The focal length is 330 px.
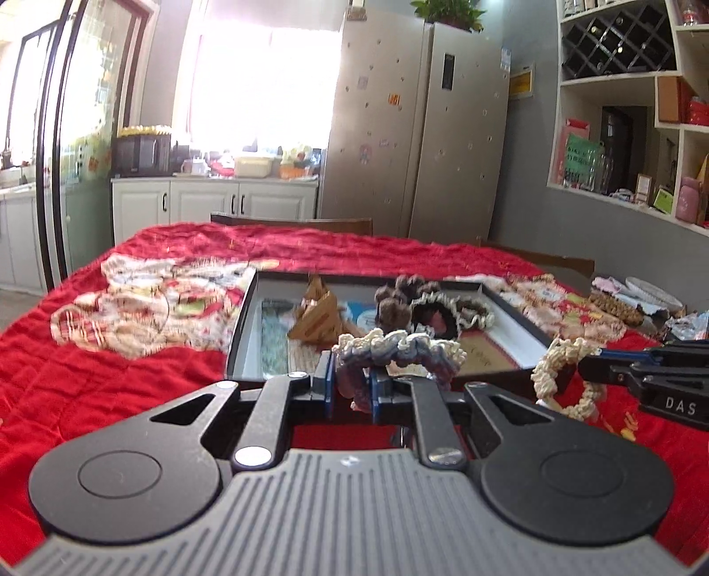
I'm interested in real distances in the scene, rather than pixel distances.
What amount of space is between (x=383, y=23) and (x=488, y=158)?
0.881 meters

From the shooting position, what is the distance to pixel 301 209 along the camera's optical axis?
1870 millimetres

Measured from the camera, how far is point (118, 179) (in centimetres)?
163.7

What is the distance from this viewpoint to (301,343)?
31.8cm

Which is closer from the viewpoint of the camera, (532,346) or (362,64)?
(532,346)

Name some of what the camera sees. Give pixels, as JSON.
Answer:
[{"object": "shallow black tray", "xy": [514, 306]}]

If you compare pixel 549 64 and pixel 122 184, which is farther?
pixel 122 184

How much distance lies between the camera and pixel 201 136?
6.755ft

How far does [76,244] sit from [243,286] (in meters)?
1.909

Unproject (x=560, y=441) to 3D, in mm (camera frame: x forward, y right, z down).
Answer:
(57, 47, 36)

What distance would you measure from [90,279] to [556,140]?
1.690 meters

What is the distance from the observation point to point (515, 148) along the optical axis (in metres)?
1.510

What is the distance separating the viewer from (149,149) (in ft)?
5.329

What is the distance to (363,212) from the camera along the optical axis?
156.2 centimetres

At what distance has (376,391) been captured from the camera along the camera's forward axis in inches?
4.05

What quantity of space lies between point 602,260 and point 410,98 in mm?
1114

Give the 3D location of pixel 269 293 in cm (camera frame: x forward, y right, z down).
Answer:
(39.7, -10.0, 1.4)

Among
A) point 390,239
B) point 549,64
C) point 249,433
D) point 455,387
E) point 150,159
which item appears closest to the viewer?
point 249,433
